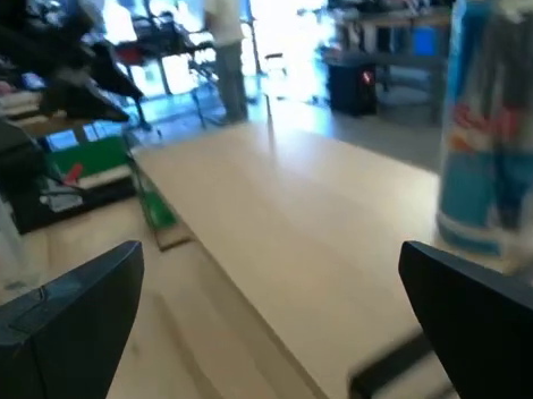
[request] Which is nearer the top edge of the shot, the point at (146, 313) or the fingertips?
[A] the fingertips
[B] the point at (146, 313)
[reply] [A] the fingertips
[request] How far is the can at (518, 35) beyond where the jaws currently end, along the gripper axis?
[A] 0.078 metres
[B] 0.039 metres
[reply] [A] 0.078 metres
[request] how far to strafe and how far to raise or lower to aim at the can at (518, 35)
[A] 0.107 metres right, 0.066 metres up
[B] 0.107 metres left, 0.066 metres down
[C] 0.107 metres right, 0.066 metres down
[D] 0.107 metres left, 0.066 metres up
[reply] [A] 0.107 metres right, 0.066 metres up
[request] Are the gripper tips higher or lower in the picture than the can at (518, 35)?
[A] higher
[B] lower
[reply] [B] lower
